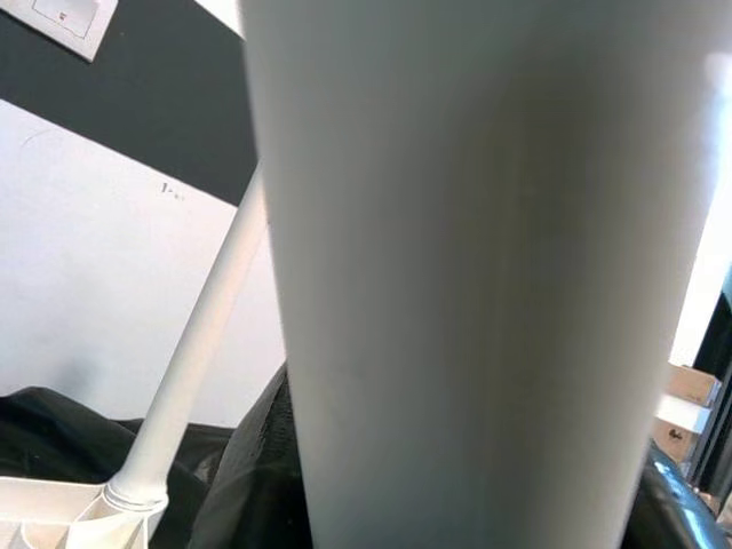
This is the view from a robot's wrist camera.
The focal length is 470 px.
<question>Depth comparison between the spot at pixel x=500, y=111 and the spot at pixel x=127, y=355: which is farther? Answer in a sentence.</question>
<answer>Between the spot at pixel x=500, y=111 and the spot at pixel x=127, y=355, the more distant from the lens is the spot at pixel x=127, y=355.</answer>
<question>Which is closest to the camera between the spot at pixel x=591, y=255 and the spot at pixel x=89, y=303? Answer in a sentence.</question>
<answer>From the camera's viewpoint, the closer of the spot at pixel x=591, y=255 and the spot at pixel x=89, y=303 is the spot at pixel x=591, y=255.</answer>
<question>what is distance of the spot at pixel x=237, y=443 to the camera
Answer in millimetres. Roughly is fine. Answer in a sentence.</question>
<answer>The spot at pixel x=237, y=443 sits 70mm from the camera.</answer>
<question>Distance of the spot at pixel x=458, y=494 from the lens in millimetres? Roughly is fine. Answer in a sentence.</question>
<answer>Judging by eye, the spot at pixel x=458, y=494 is 62mm from the camera.</answer>
